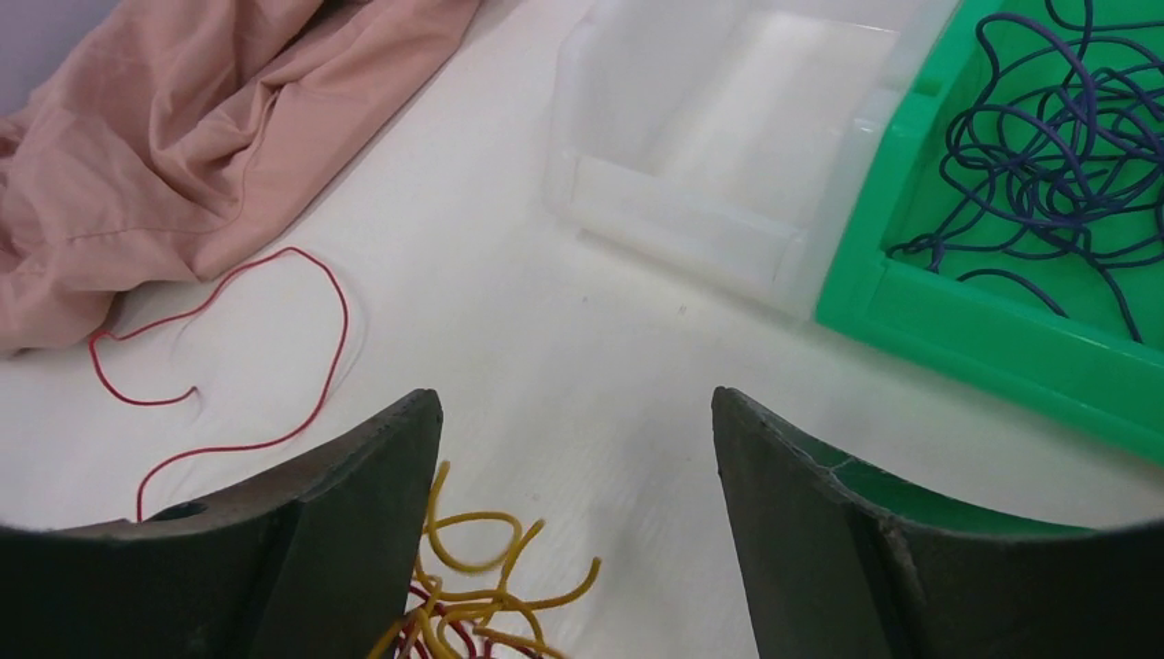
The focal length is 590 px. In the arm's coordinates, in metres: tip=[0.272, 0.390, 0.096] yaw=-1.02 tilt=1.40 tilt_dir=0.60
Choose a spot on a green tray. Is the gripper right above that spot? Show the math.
Green tray: at (976, 328)
Spot straight below the gripper: (633, 483)
Gap right in the image ~ 0.112 m
Gap up in the image ~ 0.027 m
Image right, in the arm's axes = (cos(yaw), sin(yaw)) = (cos(-1.02), sin(-1.02)) = (0.523, -0.852)
Image up, in the arm's axes = (-sin(yaw), cos(yaw)) = (0.852, 0.523)
Move = gap right * image right + gap up * image up = 0.112 * (0.523, -0.852) + 0.027 * (0.852, 0.523) = (0.082, -0.081) m
Goal = tip + move = (0.272, 0.390) + (0.082, -0.081) = (0.354, 0.309) m
Distance to move = sqrt(0.082**2 + (-0.081)**2) = 0.115 m
Lined up (within 0.02 m)? 0.115 >= 0.02, so no
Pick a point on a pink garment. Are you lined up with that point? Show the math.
Pink garment: at (212, 103)
Spot straight below the gripper: (633, 483)
Gap right in the image ~ -0.243 m
Gap up in the image ~ 0.239 m
Image right, in the arm's axes = (cos(yaw), sin(yaw)) = (cos(-1.02), sin(-1.02)) = (0.523, -0.852)
Image up, in the arm's axes = (-sin(yaw), cos(yaw)) = (0.852, 0.523)
Move = gap right * image right + gap up * image up = -0.243 * (0.523, -0.852) + 0.239 * (0.852, 0.523) = (0.077, 0.332) m
Goal = tip + move = (0.272, 0.390) + (0.077, 0.332) = (0.349, 0.722) m
Distance to move = sqrt(0.077**2 + 0.332**2) = 0.341 m
Lined up (within 0.02 m)? 0.341 >= 0.02, so no
